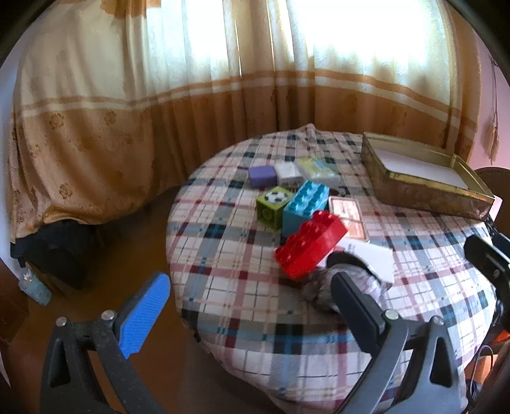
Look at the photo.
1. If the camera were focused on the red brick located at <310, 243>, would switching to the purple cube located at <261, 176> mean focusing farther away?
yes
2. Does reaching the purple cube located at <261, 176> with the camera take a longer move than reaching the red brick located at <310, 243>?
yes
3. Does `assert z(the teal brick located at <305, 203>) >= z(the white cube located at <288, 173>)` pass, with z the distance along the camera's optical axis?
no
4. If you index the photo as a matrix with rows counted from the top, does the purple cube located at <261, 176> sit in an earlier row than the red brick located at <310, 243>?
yes
